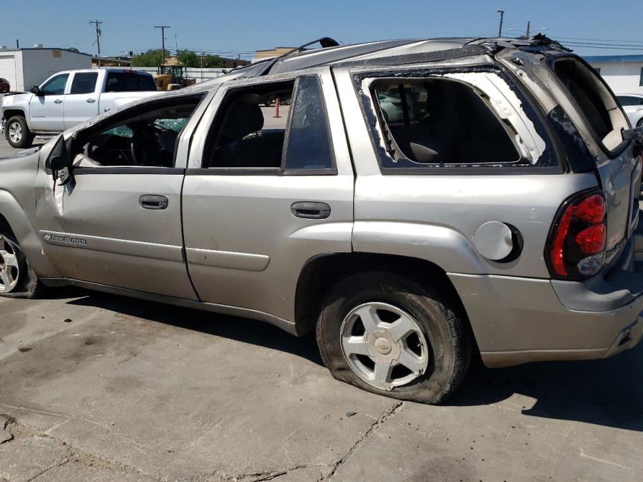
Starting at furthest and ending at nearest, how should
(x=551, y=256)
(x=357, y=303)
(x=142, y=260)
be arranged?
(x=142, y=260), (x=357, y=303), (x=551, y=256)

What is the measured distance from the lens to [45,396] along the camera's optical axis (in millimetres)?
3740

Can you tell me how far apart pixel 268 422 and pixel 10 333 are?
2181 millimetres

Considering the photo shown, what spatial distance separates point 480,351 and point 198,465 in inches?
56.1

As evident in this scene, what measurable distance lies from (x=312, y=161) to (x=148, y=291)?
4.99ft

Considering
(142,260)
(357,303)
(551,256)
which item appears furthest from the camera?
(142,260)

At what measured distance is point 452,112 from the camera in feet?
13.7

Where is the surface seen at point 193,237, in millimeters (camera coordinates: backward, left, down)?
(-4048, 750, -21)

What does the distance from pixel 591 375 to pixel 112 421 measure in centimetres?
266

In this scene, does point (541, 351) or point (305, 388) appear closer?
point (541, 351)

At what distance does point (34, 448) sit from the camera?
3208 millimetres

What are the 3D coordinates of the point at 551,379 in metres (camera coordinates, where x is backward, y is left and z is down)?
(-4.01, -1.30, 0.79)

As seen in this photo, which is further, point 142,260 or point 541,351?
point 142,260

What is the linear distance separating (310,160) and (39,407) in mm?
1926

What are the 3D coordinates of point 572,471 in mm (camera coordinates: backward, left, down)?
(-3107, -1099, 1013)

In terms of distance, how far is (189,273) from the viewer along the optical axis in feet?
13.6

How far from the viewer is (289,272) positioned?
12.3 feet

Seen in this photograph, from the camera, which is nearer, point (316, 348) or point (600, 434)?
point (600, 434)

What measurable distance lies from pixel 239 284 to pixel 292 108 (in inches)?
41.0

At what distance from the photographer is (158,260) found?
4.24 m

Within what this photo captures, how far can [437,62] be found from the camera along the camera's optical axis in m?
3.41

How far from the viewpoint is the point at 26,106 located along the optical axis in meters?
16.2

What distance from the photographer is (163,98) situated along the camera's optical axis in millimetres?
4283
